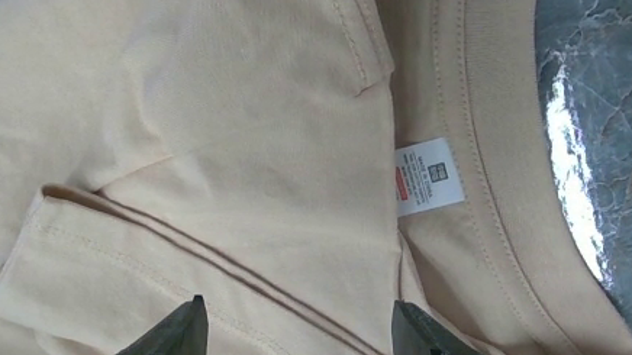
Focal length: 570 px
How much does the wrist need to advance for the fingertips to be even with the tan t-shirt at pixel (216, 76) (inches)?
~3.1 inches

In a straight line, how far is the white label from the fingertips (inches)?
~3.1 inches

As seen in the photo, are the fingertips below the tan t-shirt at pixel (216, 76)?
yes

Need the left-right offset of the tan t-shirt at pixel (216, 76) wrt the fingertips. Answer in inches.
left by 1.0 inches

